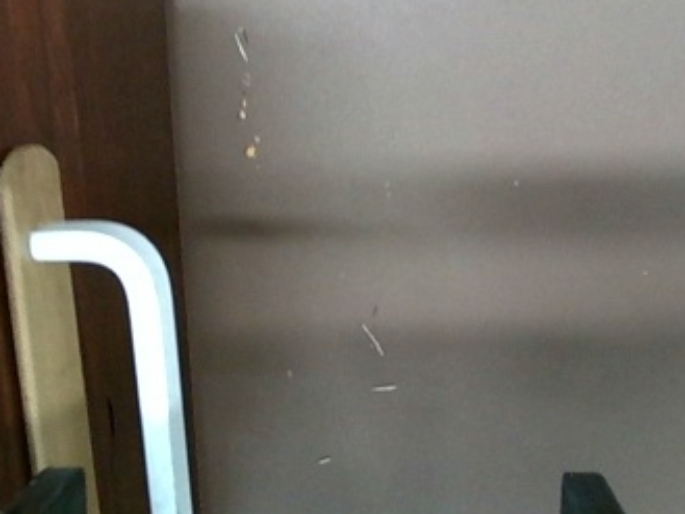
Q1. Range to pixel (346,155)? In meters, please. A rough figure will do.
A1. 0.35 meters

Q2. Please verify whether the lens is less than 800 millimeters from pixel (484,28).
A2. yes

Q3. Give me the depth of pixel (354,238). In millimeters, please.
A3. 358 millimeters

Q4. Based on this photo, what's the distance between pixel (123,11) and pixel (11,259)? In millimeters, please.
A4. 123 millimeters

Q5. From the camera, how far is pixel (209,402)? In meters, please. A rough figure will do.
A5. 0.39 meters

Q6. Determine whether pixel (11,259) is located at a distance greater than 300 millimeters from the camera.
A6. no

